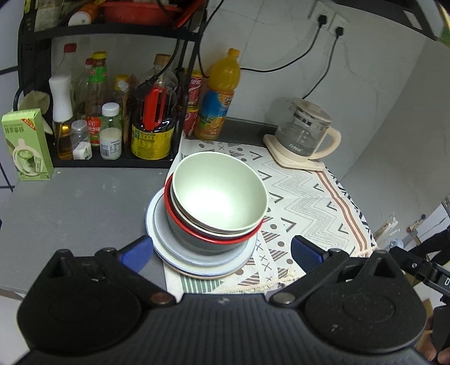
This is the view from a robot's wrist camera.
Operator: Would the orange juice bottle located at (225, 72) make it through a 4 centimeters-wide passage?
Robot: no
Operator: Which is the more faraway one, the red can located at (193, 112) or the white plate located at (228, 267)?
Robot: the red can
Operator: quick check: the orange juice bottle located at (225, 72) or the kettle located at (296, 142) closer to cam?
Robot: the orange juice bottle
